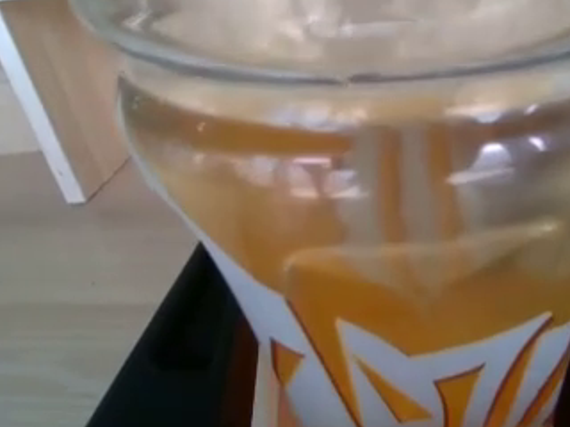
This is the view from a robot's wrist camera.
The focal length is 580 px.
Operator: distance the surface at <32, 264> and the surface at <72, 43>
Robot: 17.4 centimetres
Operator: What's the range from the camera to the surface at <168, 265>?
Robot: 36.9 centimetres
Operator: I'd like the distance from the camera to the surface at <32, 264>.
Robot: 41.0 centimetres
